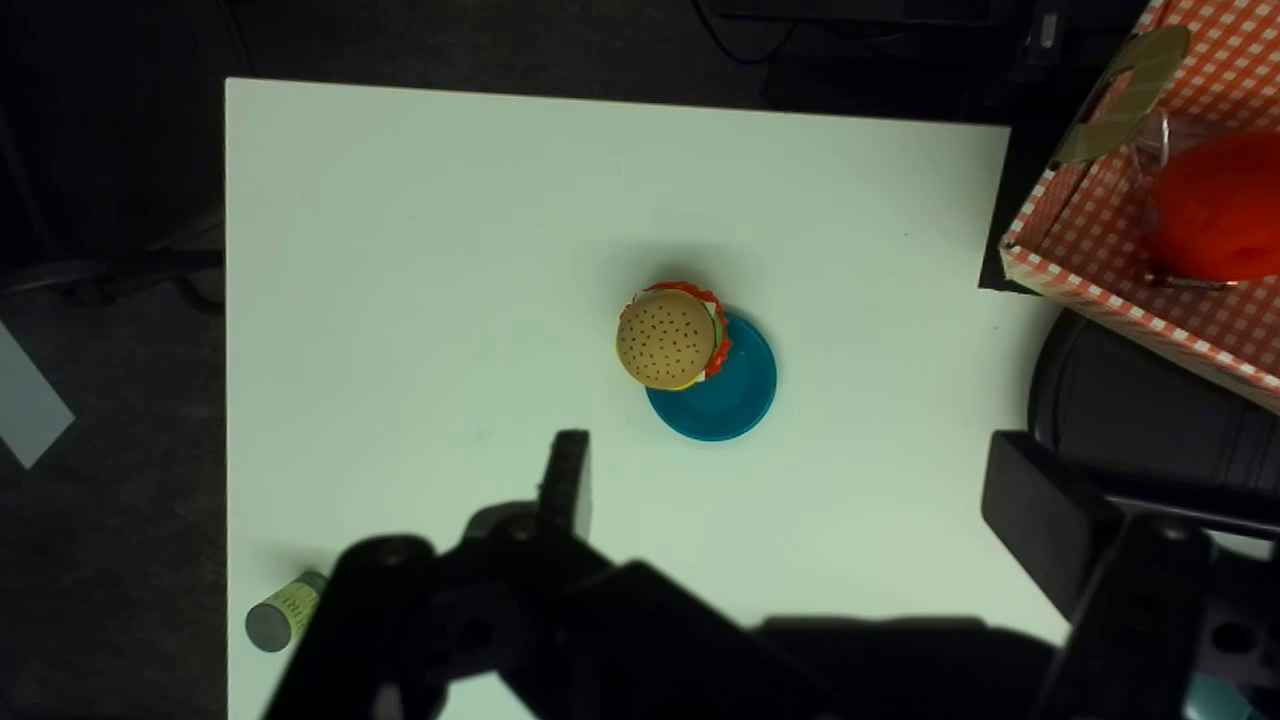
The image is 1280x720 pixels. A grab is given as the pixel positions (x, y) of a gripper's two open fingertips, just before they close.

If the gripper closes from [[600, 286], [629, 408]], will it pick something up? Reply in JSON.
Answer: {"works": false, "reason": "slips"}

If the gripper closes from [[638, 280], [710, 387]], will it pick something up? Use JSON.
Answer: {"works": true}

